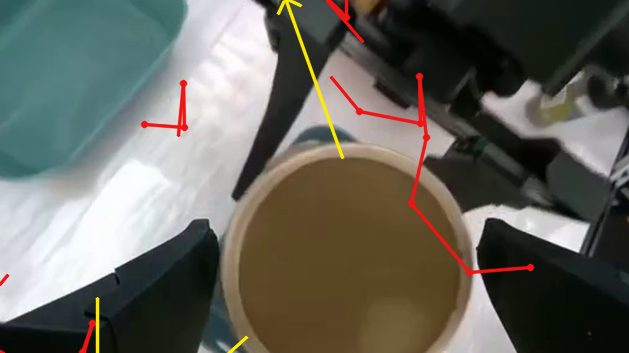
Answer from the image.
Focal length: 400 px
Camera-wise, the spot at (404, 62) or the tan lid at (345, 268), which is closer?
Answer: The tan lid at (345, 268) is the nearer one.
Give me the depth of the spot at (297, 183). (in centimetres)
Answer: That's 9.8cm.
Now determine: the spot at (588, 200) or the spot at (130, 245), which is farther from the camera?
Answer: The spot at (130, 245).
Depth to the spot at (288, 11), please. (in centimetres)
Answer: Somewhere near 13.9cm.
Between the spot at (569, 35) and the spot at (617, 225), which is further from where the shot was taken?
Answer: the spot at (617, 225)
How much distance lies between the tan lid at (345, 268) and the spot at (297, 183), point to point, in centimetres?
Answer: About 2.5cm.
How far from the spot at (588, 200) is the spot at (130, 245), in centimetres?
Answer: That's roughly 34.1cm.
